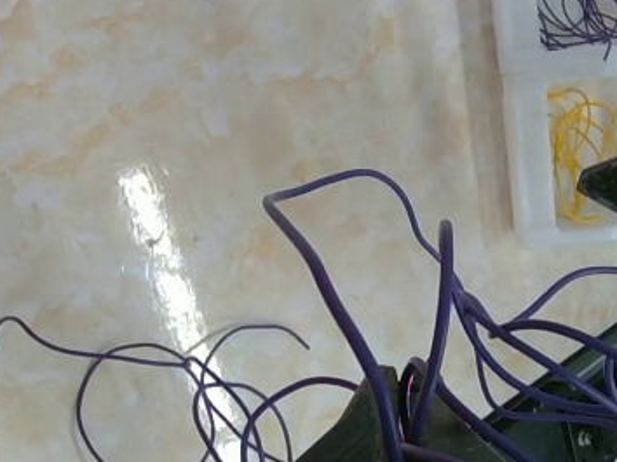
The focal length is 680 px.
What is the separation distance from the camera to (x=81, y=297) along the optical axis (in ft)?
1.084

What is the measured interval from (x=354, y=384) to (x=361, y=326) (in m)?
0.036

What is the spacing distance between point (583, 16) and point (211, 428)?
0.426 metres

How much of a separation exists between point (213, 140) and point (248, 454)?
0.170 m

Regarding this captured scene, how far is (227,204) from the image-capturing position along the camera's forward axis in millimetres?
374

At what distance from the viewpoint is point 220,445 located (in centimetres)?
36.5

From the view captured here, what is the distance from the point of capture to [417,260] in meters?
0.448

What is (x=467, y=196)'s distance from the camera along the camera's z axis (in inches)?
18.74

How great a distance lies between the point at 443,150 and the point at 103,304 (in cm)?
24.5

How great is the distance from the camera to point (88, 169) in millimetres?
336

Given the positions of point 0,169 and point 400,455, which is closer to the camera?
point 400,455

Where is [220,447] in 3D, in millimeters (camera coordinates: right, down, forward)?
(-47, 116, 365)

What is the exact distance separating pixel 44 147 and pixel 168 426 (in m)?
0.145

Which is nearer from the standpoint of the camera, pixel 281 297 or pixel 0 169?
pixel 0 169

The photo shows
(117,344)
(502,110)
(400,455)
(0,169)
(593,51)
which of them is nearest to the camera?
(400,455)

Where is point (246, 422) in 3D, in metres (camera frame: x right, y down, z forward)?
(-0.034, 0.106, 0.374)

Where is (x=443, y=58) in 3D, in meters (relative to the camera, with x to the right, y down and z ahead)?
(0.092, -0.117, 0.466)

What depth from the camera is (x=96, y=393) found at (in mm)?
332

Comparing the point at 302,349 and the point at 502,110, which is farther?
the point at 502,110

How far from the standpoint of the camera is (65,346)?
32.6cm

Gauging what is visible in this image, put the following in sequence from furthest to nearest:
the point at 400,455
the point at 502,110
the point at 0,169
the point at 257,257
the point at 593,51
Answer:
1. the point at 502,110
2. the point at 593,51
3. the point at 257,257
4. the point at 0,169
5. the point at 400,455

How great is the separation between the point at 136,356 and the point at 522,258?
30.0 centimetres

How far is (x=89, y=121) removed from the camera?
0.337m
